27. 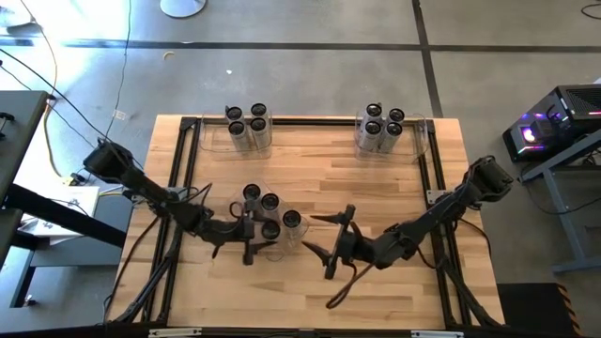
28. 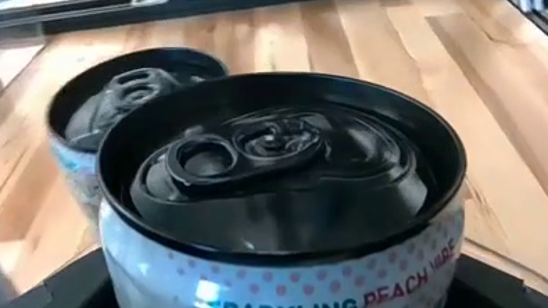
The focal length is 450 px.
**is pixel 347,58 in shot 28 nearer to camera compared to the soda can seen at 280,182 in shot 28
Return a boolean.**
false

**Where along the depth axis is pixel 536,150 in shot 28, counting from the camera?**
13.0in

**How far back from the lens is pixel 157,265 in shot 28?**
2.4in

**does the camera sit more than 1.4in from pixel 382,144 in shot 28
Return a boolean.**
true

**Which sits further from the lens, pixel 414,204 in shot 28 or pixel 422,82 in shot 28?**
pixel 422,82 in shot 28

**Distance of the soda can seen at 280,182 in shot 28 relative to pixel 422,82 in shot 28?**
14.5in

